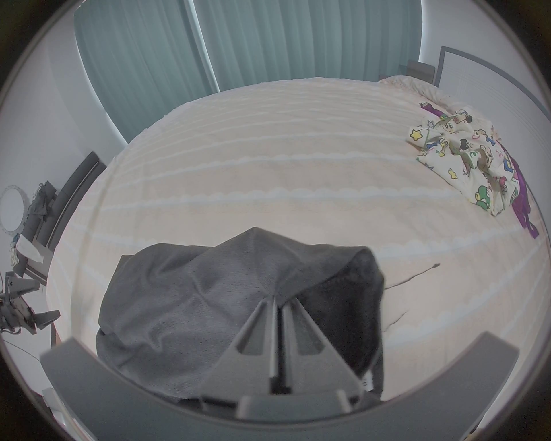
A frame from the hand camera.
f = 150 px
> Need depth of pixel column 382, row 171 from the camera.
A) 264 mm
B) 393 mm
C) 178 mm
C
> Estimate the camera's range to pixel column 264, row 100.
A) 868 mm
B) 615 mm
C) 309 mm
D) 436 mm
D
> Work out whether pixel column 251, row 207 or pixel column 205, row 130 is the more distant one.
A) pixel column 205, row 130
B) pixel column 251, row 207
A
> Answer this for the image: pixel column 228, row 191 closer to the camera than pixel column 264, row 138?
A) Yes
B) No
A
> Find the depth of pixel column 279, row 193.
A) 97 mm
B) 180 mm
B
